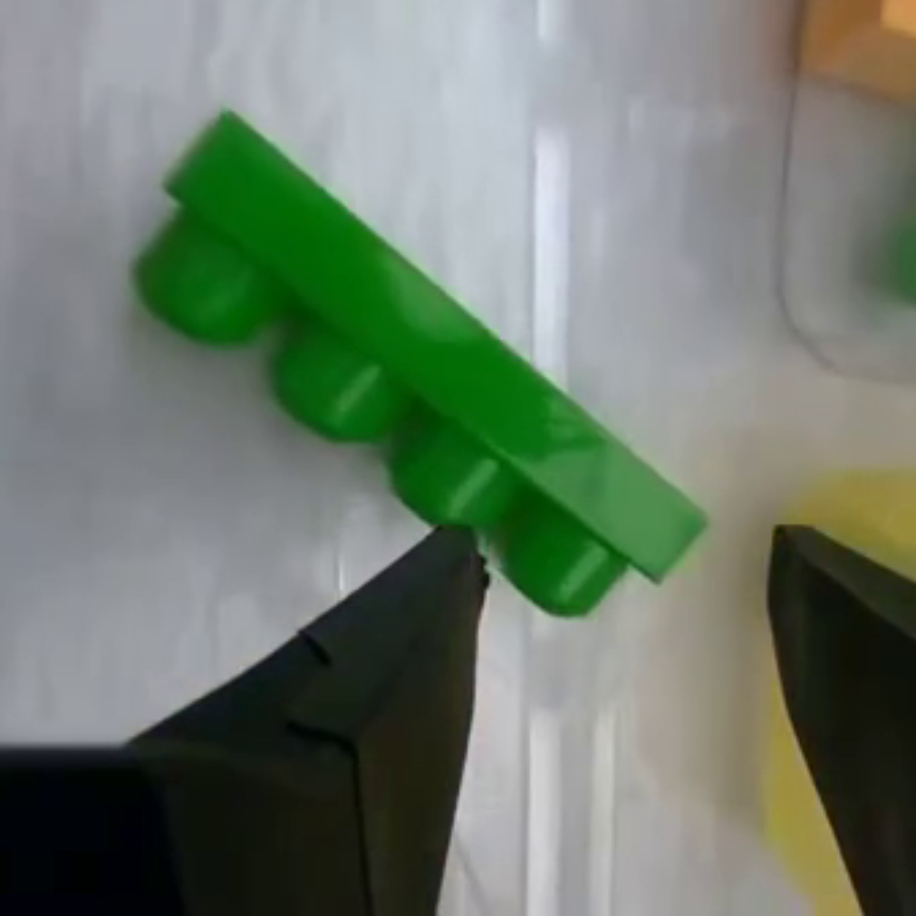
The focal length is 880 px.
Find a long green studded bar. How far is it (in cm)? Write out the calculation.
Location: (411, 371)
Endpoints: (165, 189), (623, 574)
Size in the image = sqrt((623 - 165)^2 + (574 - 189)^2) = 598 px
True size: about 11.9 cm
Depth = focal length * true size / size in the image = 880 * 11.9 / 598 = 17.5 cm
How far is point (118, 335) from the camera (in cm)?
18.6
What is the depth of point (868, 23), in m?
0.197
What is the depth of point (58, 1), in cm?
17.7
